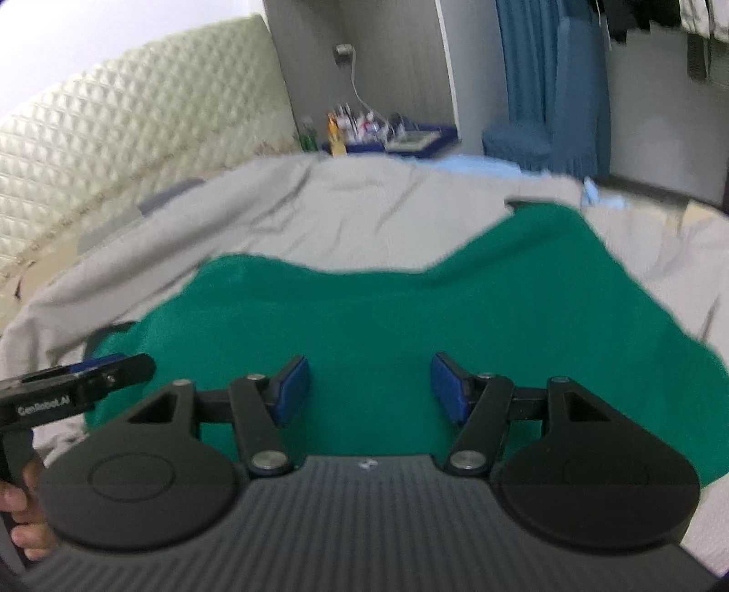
Give the pixel coordinates of a quilted headboard.
Answer:
(113, 132)
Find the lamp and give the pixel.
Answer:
I can't answer that: there isn't a lamp in the photo.
